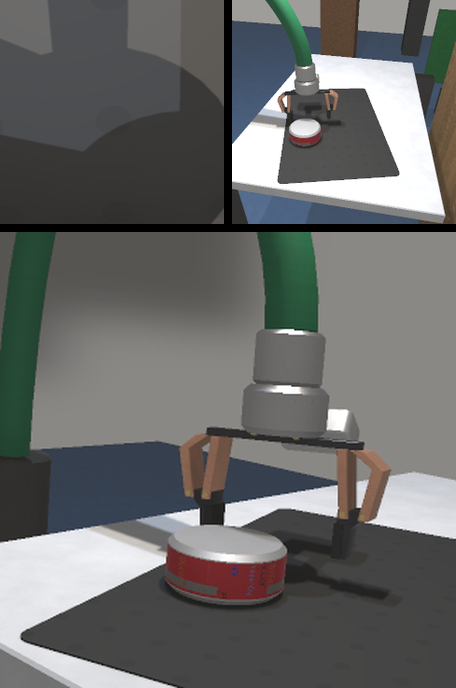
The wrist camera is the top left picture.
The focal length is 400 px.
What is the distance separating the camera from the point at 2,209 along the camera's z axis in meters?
0.12

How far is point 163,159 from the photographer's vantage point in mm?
113

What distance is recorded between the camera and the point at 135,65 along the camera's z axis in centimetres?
9.9

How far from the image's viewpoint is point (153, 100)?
10.4cm

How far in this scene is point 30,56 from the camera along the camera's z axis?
0.319 feet

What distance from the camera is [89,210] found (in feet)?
0.40
